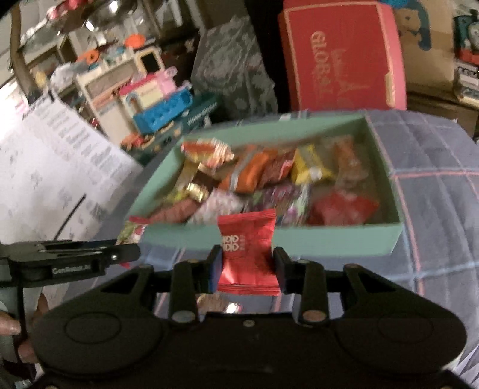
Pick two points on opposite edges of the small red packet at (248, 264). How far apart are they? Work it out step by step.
True span ≈ 5.6 cm
Edges: (248, 212), (248, 294)
Apparent span = 294 − 212 = 82 px
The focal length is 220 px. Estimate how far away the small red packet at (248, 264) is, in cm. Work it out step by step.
Depth = focal length × true span / apparent span = 220 × 5.6 / 82 = 15.0 cm
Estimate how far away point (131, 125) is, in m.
0.901
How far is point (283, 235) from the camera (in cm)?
23.3
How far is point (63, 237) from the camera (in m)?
0.416
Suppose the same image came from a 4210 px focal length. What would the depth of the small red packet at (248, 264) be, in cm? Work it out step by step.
Depth = focal length × true span / apparent span = 4210 × 5.6 / 82 = 287.5 cm
